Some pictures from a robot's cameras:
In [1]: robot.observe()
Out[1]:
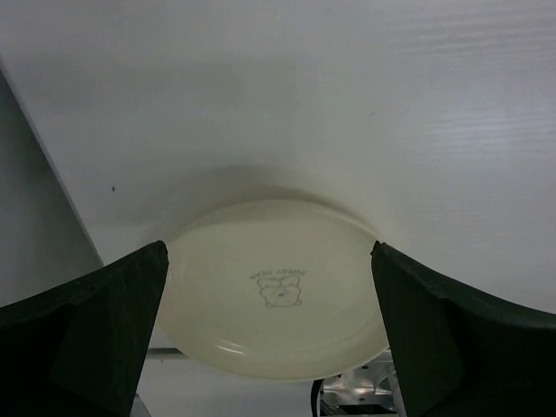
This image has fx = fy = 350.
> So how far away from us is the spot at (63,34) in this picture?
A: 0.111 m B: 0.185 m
B
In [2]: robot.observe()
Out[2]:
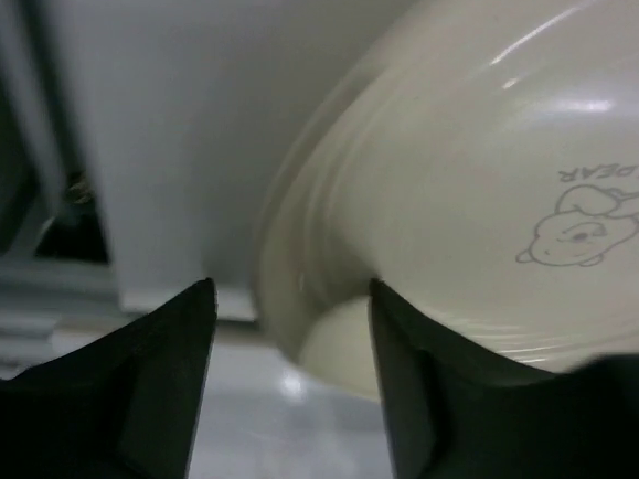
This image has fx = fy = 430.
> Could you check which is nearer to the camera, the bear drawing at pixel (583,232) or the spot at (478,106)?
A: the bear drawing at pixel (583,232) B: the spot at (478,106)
B
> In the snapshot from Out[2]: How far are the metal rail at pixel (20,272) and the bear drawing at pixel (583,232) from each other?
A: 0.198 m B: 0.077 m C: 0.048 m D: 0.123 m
A
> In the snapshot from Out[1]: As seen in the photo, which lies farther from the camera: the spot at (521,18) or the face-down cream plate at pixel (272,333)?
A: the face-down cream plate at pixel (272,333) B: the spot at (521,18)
A
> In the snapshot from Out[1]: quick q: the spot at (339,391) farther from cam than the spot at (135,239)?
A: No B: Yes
B
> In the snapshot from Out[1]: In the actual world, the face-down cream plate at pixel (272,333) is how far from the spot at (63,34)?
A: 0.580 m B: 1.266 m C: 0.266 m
C
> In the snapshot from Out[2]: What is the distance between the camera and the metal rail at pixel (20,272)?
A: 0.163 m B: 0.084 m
A
